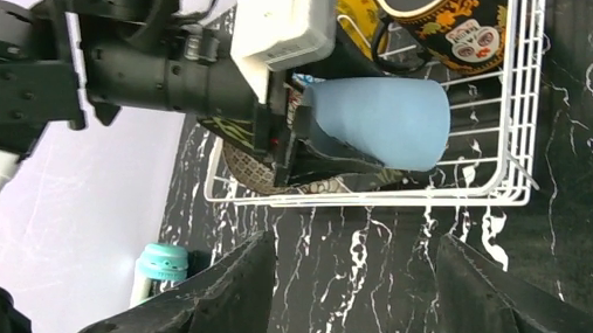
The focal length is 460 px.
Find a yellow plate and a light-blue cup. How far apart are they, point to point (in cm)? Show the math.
Yellow plate: at (356, 0), depth ~ 53.4 cm
Light-blue cup: at (394, 119), depth ~ 34.1 cm
Difference in the image plane ~ 16.9 cm
Depth difference = 53.4 - 34.1 = 19.3 cm
Distance = sqrt(difference in the image plane**2 + depth difference**2) = sqrt(16.9**2 + 19.3**2) = 25.7 cm
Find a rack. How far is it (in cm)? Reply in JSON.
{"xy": [485, 166], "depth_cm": 45.3}
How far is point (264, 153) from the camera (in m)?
0.331
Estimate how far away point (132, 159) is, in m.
0.904
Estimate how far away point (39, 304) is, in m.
0.769
